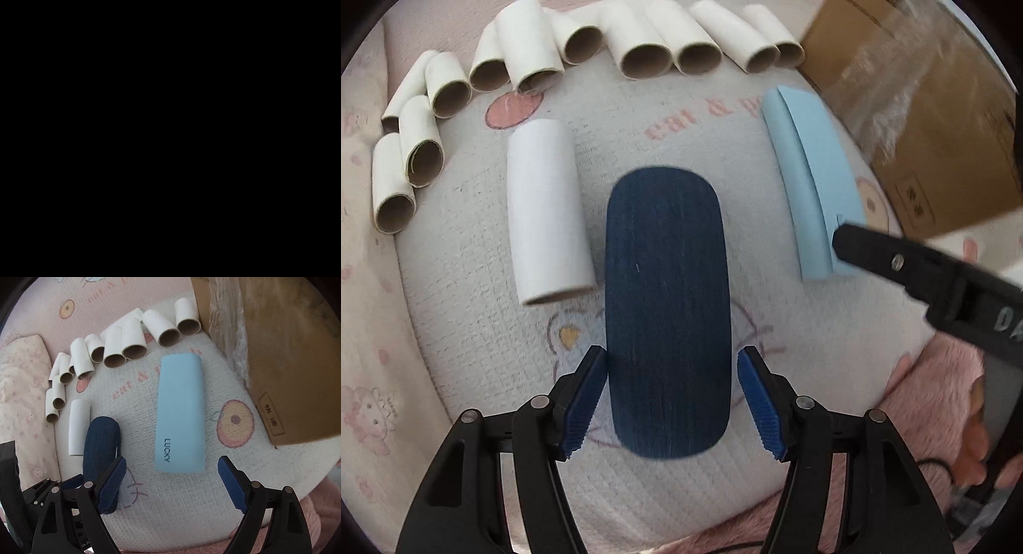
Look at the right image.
Say the depth of the white quilted blanket at (469, 341).
A. 36 cm
B. 13 cm
C. 22 cm

B

Depth of the surface at (771, 337) from the viewer?
A. 16 cm
B. 75 cm
C. 161 cm
D. 35 cm

A

Is the camera more than 20 cm away from the single white cardboard tube at (548, 213)?
A. Yes
B. No

B

Has the surface at (678, 434) got more than 16 cm of space between it and the camera?
A. No
B. Yes

A

how far away is the surface at (838, 192) from the single white cardboard tube at (548, 213)
A. 17 cm
B. 8 cm

A

